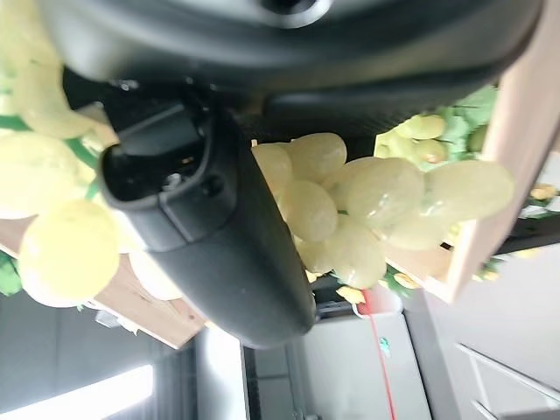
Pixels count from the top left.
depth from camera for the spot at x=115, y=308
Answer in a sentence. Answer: The distance between the lens and the spot at x=115, y=308 is 28.0 centimetres.
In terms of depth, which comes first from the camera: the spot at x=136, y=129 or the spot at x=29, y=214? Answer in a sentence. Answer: Between the spot at x=136, y=129 and the spot at x=29, y=214, the one that comes first in depth is the spot at x=136, y=129.
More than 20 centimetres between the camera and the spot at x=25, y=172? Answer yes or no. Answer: No.
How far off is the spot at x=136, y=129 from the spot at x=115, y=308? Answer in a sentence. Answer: As the crow flies, the spot at x=115, y=308 to the spot at x=136, y=129 is 29.3 centimetres.
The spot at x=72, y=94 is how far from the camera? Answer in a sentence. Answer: The distance between the lens and the spot at x=72, y=94 is 5.4 centimetres.
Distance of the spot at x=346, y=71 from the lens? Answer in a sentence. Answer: The z-distance from the camera to the spot at x=346, y=71 is 4.9 centimetres.
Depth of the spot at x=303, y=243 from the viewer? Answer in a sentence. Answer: Measured from the camera, the spot at x=303, y=243 is 9.9 centimetres away.
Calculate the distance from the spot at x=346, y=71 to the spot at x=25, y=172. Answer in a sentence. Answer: In the real scene, the spot at x=346, y=71 and the spot at x=25, y=172 are separated by 9.0 centimetres, point to point.
